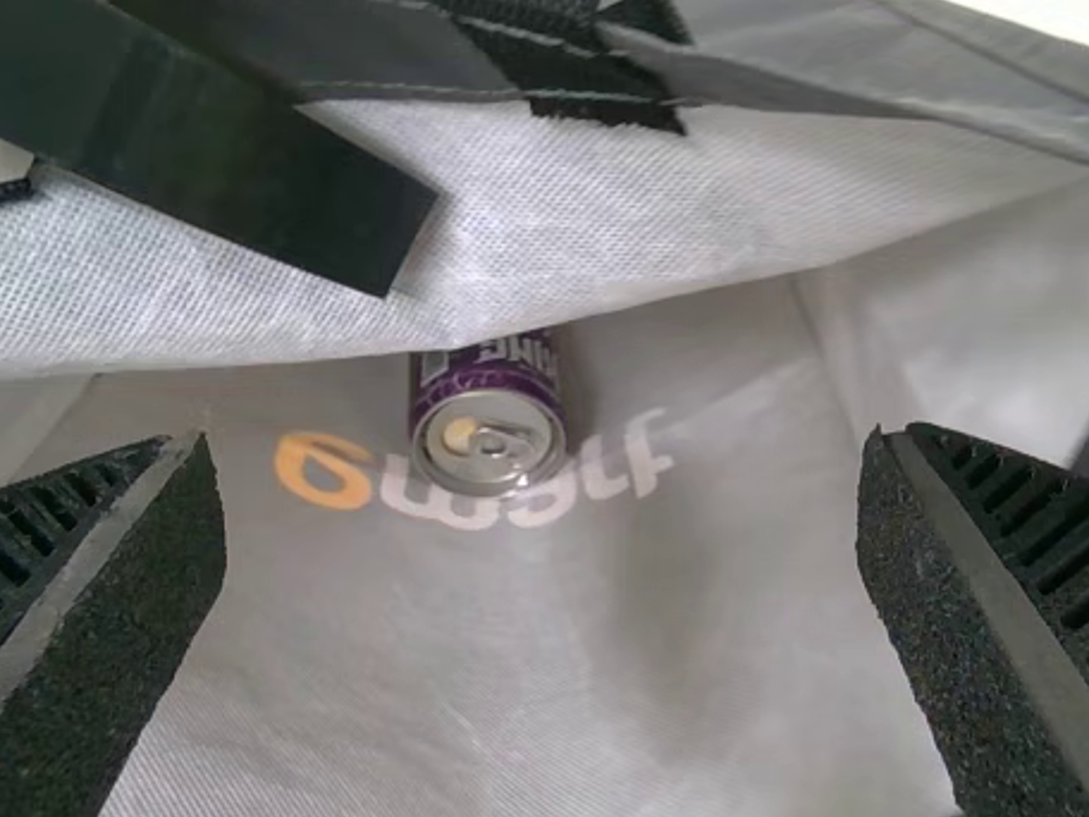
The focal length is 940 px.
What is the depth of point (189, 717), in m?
0.230
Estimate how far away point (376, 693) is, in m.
0.267
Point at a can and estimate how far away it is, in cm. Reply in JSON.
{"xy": [488, 414], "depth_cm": 33.5}
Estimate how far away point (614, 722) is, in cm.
26.3
